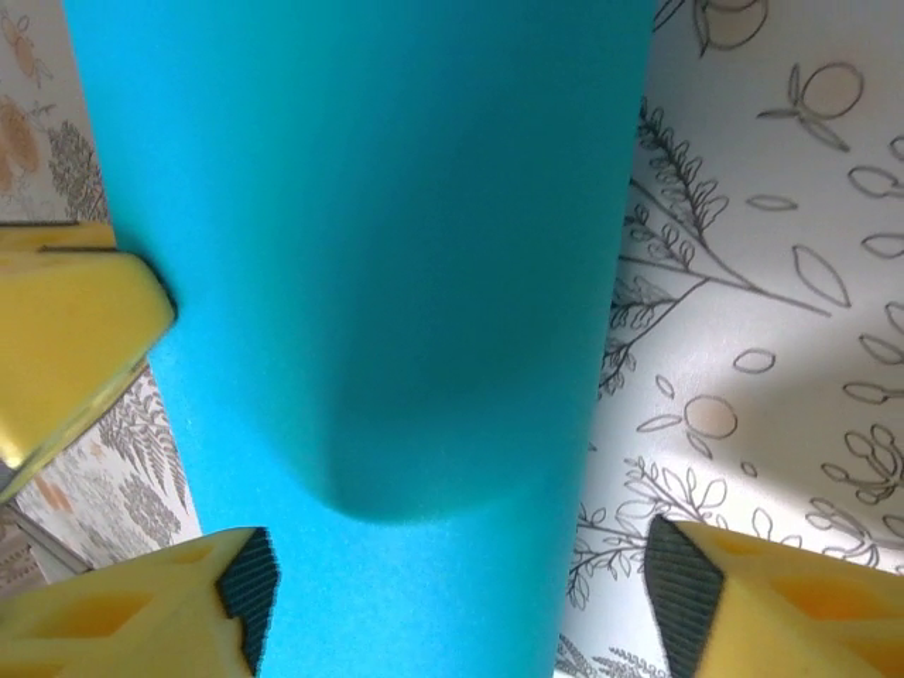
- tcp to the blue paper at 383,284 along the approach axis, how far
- Approximately 1.3 cm.
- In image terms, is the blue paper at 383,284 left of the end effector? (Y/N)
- Y
